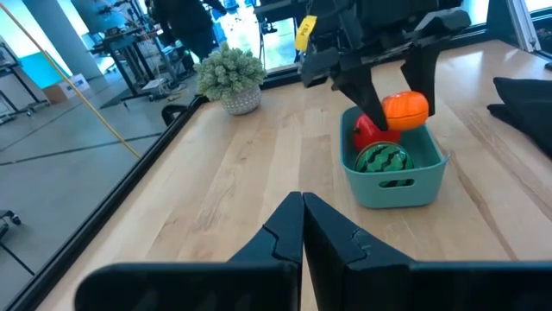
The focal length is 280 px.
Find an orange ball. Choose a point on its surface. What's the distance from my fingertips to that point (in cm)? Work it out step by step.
Where the fingertips would meet: at (304, 207), depth ≈ 11.0 cm
Orange ball: at (405, 104), depth ≈ 29.0 cm
Ahead = object depth − fingertip depth = 29.0 − 11.0 = 18.0 cm
Right of the fingertips ≈ 12.3 cm
Down from the fingertips ≈ -7.5 cm
Distance = √(ahead² + right² + down²) = √(18.0² + 12.3² + (-7.5)²) = 23.1 cm
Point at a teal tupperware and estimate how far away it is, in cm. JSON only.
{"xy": [417, 194], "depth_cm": 28.6}
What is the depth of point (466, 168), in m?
0.322
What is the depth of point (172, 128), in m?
0.637
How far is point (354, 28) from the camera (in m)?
0.296
